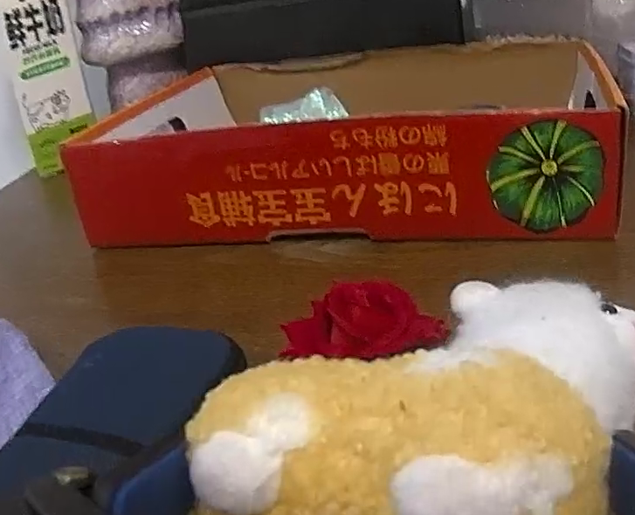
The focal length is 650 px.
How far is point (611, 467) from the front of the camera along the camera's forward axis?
0.365 feet

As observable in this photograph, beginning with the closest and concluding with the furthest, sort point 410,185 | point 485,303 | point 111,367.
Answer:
point 485,303 → point 111,367 → point 410,185

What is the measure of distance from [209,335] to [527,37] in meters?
0.410

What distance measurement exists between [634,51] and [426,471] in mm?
485

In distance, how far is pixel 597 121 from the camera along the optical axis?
282mm

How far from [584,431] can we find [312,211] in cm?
25.2

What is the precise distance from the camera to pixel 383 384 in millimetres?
123

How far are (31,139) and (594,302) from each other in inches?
23.11

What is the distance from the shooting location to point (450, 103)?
52.1 cm

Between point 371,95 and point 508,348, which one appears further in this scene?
point 371,95

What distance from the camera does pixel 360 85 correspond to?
1.766 ft

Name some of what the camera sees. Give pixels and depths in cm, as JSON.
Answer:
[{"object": "red fabric rose", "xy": [363, 319], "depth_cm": 22.2}, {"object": "open red cardboard box", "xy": [350, 179], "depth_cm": 33.4}, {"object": "milk carton", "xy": [40, 57], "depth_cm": 57.4}]

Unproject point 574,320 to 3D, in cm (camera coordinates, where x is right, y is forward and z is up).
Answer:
(6.1, 14.6, -1.5)

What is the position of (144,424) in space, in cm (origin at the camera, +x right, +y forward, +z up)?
(-5.4, 19.1, -5.1)

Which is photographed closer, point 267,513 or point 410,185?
point 267,513

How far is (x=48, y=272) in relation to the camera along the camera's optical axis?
15.54 inches

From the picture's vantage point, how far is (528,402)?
0.366 ft

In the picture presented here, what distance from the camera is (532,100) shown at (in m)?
0.499
